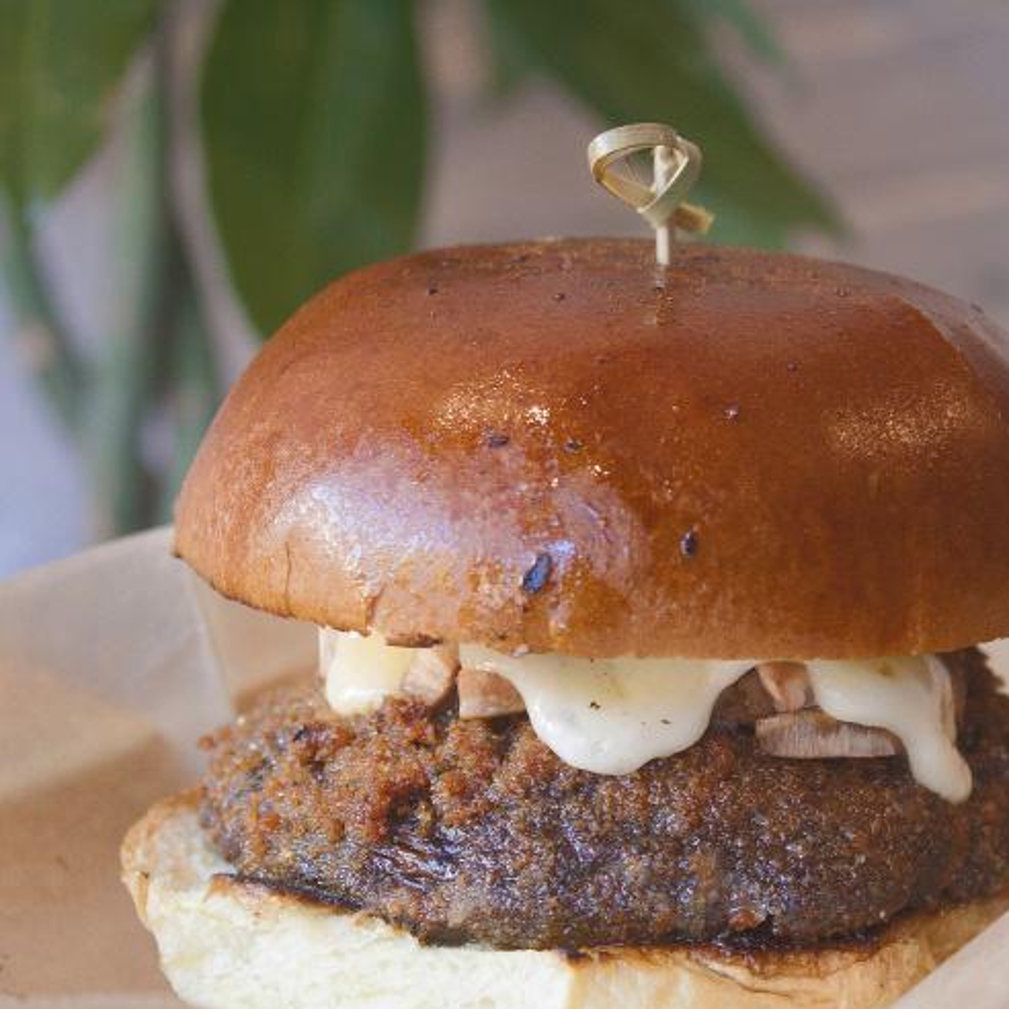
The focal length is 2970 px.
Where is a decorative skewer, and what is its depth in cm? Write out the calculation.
Position in the image: (665, 183)
Edges: (616, 128), (694, 232)
Size in the image = sqrt((694 - 616)^2 + (232 - 128)^2) = 130 px
Actual size ≈ 1.6 cm
Distance = focal length * actual size / size in the image = 2970 * 1.6 / 130 = 36.6 cm
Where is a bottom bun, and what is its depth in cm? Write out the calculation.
Position in the image: (517, 993)
Edges: (160, 950), (886, 1005)
Size in the image = sqrt((886 - 160)^2 + (1005 - 950)^2) = 728 px
Actual size ≈ 8.7 cm
Distance = focal length * actual size / size in the image = 2970 * 8.7 / 728 = 35.5 cm
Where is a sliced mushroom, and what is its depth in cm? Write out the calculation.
Position in the image: (821, 737)
Edges: (757, 733), (899, 743)
Size in the image = sqrt((899 - 757)^2 + (743 - 733)^2) = 142 px
Actual size ≈ 1.7 cm
Distance = focal length * actual size / size in the image = 2970 * 1.7 / 142 = 35.6 cm
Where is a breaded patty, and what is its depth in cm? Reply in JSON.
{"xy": [614, 835], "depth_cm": 35.4}
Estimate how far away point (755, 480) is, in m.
0.340
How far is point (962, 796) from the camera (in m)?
0.373
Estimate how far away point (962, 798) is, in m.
0.373
